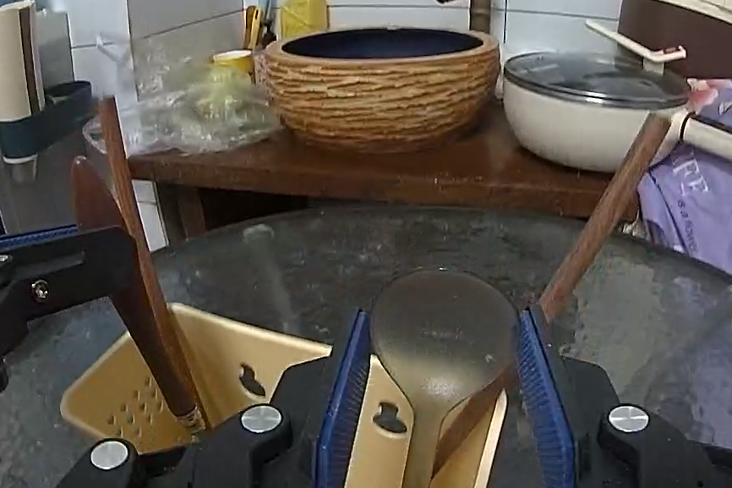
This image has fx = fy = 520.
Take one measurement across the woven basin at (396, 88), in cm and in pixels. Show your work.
Actual size ≈ 33.4 cm
Opposite edges: (270, 89), (492, 89)
Size in the image = 492 - 270 = 222 px
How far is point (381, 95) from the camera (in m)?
0.69
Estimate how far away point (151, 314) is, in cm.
14.4
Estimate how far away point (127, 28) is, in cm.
72.1
